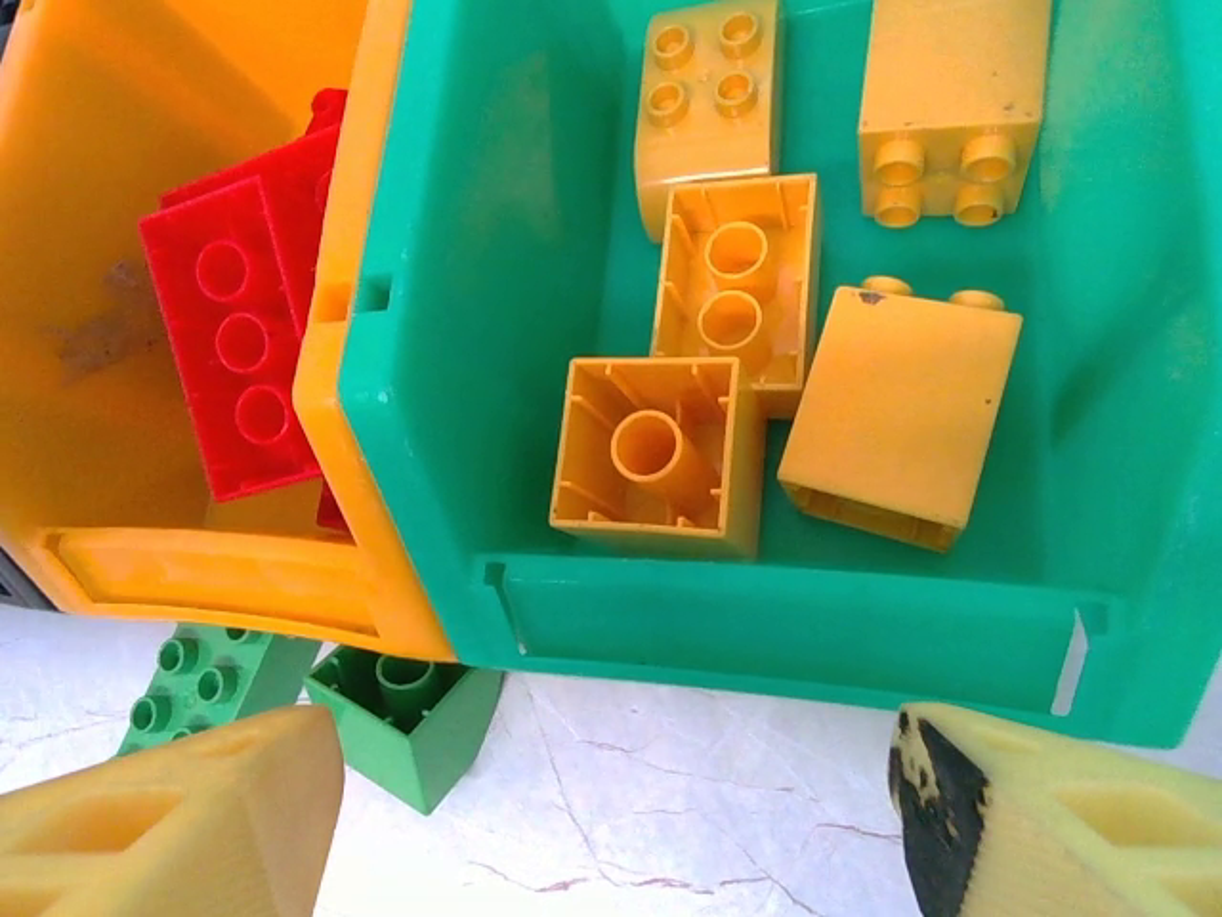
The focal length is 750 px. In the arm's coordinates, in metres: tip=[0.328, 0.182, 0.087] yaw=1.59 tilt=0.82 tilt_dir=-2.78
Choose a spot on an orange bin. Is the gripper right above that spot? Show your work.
Orange bin: at (128, 100)
Going straight down, the gripper lands at: (733, 723)
Gap right in the image ~ -0.141 m
Gap up in the image ~ 0.159 m
Image right, in the arm's axes = (cos(yaw), sin(yaw)) = (cos(1.59), sin(1.59)) = (-0.019, 1.000)
Image up, in the arm's axes = (-sin(yaw), cos(yaw)) = (-1.000, -0.019)
Move = gap right * image right + gap up * image up = -0.141 * (-0.019, 1.000) + 0.159 * (-1.000, -0.019) = (-0.156, -0.144) m
Goal = tip + move = (0.328, 0.182) + (-0.156, -0.144) = (0.172, 0.038) m
Length of the move = sqrt((-0.156)**2 + (-0.144)**2) = 0.212 m
Lined up (within 0.02 m)? 0.212 >= 0.02, so no
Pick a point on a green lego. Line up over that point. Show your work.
Green lego: at (413, 717)
Going straight down, the gripper lands at: (733, 723)
Gap right in the image ~ -0.068 m
Gap up in the image ~ 0.001 m
Image right, in the arm's axes = (cos(yaw), sin(yaw)) = (cos(1.59), sin(1.59)) = (-0.019, 1.000)
Image up, in the arm's axes = (-sin(yaw), cos(yaw)) = (-1.000, -0.019)
Move = gap right * image right + gap up * image up = -0.068 * (-0.019, 1.000) + 0.001 * (-1.000, -0.019) = (0.000, -0.068) m
Goal = tip + move = (0.328, 0.182) + (0.000, -0.068) = (0.328, 0.114) m
Length of the move = sqrt(0.000**2 + (-0.068)**2) = 0.068 m
Already lined up (within 0.02 m)? 0.068 >= 0.02, so no
